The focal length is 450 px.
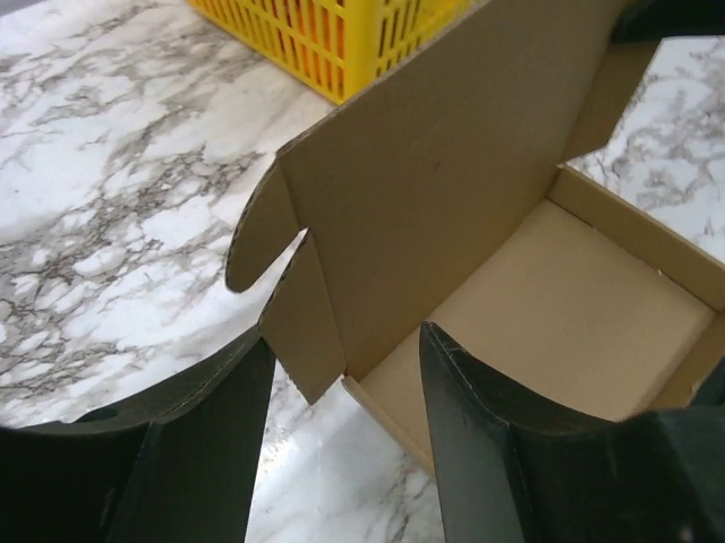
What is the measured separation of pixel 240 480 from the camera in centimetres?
10.9

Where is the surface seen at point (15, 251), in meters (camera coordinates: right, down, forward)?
(-0.282, -0.020, 0.353)

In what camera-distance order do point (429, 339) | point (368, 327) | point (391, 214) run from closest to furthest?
point (429, 339) < point (391, 214) < point (368, 327)

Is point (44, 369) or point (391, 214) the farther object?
point (44, 369)

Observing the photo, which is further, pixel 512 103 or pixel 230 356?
pixel 512 103

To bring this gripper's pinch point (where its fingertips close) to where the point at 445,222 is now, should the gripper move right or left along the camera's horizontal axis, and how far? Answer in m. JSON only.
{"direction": "right", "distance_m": 0.045}

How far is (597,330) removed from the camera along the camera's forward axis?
0.286m

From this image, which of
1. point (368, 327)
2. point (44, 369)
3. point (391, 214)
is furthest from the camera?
point (44, 369)

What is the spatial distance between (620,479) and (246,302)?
1.072 ft

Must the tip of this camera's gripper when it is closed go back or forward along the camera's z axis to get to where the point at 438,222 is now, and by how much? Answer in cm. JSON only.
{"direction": "forward", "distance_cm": 5.8}

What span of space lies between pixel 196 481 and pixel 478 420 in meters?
0.053

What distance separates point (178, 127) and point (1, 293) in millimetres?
202

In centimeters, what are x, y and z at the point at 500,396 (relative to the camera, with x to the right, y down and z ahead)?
(2.6, 2.3, 8.5)

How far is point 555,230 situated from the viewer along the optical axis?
0.319 meters

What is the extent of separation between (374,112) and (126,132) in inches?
14.82

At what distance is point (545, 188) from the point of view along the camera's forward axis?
0.306m

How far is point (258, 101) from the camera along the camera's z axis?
0.436 meters

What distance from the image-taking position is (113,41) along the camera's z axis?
18.20 inches

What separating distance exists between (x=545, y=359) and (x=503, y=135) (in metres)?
0.152

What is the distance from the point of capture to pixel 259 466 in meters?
0.296

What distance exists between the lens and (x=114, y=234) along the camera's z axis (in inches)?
14.35

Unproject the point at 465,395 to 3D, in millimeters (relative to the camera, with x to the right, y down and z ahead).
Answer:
(19, 23, 86)

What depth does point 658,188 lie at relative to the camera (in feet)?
1.362

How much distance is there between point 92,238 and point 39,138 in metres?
0.128

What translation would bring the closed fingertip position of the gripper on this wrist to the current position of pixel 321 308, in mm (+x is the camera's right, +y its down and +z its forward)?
(-11, -7, 22)

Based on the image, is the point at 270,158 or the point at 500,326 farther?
the point at 270,158

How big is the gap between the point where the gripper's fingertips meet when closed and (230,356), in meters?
0.048
